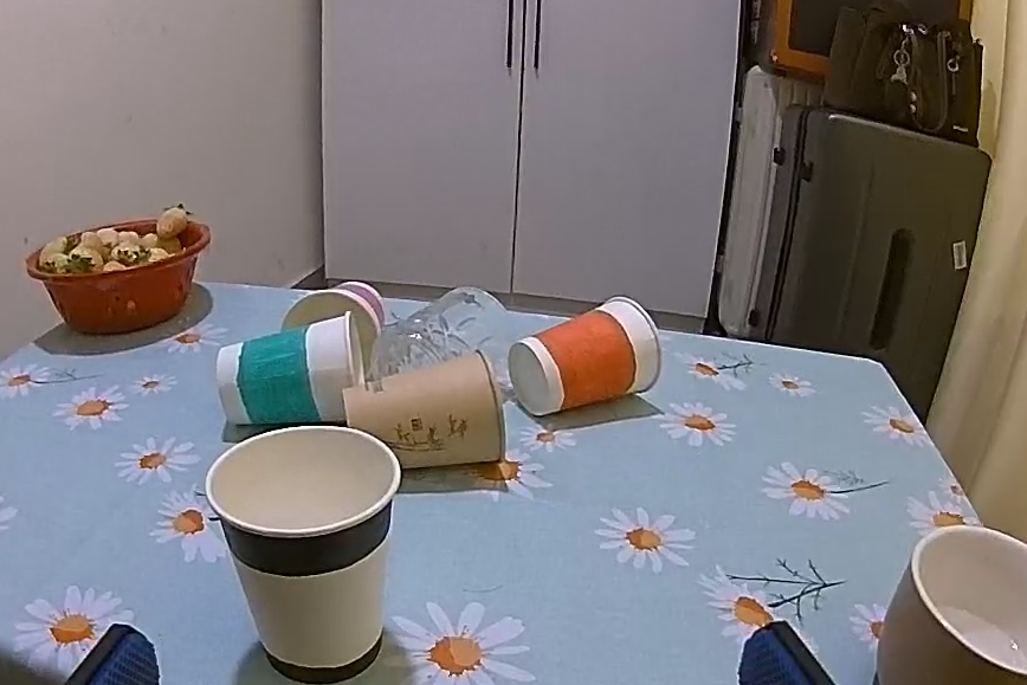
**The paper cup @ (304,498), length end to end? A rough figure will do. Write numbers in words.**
Eleven centimetres

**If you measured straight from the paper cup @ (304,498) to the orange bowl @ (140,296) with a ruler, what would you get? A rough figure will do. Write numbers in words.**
Forty-one centimetres

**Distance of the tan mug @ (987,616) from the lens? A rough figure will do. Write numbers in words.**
Twenty-eight centimetres

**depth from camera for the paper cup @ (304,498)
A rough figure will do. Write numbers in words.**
Twenty-nine centimetres

